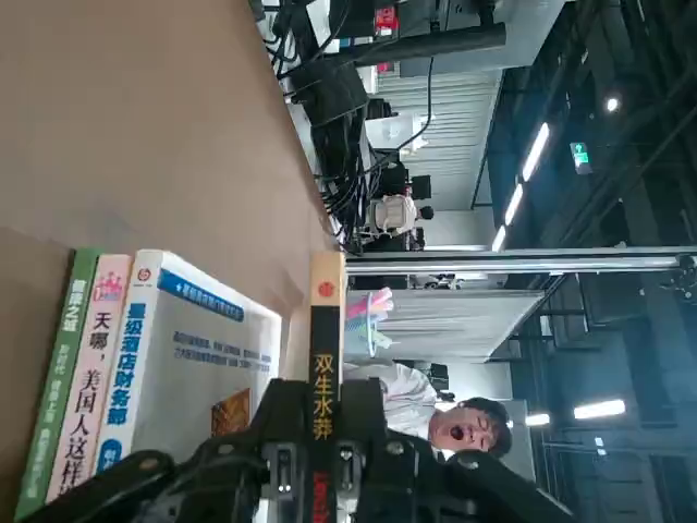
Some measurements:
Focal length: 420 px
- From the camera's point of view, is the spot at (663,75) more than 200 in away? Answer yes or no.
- No.
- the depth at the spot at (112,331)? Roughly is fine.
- The depth is 7 in.
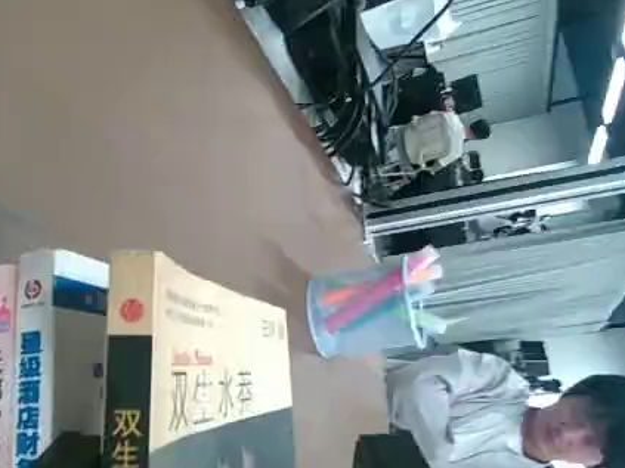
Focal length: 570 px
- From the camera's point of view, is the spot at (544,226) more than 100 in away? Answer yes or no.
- Yes.
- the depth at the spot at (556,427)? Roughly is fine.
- The depth is 51 in.
